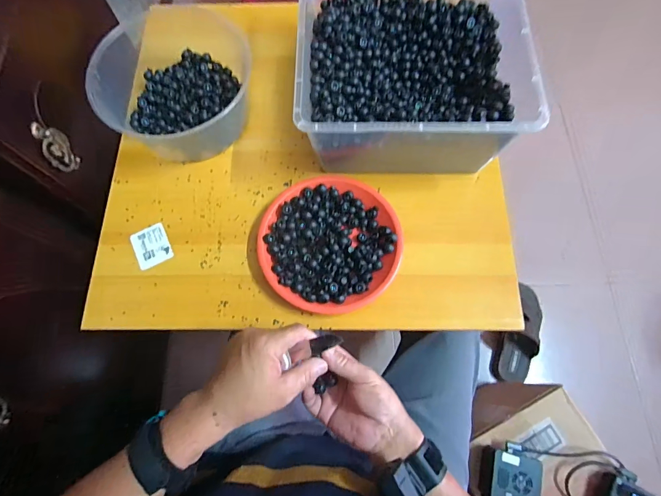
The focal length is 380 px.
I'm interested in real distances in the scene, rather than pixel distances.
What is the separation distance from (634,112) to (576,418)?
4.285 ft

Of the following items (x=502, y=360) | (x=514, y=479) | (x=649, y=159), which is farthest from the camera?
(x=649, y=159)

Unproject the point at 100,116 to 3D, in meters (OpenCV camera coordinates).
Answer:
(-0.321, -0.184, 0.525)

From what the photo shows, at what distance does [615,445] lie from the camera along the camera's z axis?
3.093 feet

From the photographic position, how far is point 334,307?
0.495 metres

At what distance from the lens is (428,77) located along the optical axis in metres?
0.565

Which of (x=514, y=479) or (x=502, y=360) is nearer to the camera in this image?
(x=514, y=479)

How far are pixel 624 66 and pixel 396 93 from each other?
135.6cm

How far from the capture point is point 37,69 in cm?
49.8

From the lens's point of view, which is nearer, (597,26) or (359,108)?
(359,108)

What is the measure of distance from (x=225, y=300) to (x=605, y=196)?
1.442m

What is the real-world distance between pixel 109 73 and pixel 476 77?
0.535 m

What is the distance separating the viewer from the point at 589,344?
3.351ft

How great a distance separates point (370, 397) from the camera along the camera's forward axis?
1.318ft

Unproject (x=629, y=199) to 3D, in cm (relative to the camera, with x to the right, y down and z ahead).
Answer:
(102.9, -16.8, 129.4)

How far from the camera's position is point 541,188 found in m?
1.113

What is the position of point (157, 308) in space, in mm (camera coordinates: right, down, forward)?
(-238, 84, 518)

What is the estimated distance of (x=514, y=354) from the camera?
2.990 feet

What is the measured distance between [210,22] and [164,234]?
331 mm

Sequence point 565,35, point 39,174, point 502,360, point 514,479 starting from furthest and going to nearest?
point 565,35 → point 502,360 → point 514,479 → point 39,174

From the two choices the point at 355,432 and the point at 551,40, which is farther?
the point at 551,40

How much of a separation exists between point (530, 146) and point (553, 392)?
76.5cm

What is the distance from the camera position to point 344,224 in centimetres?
53.8
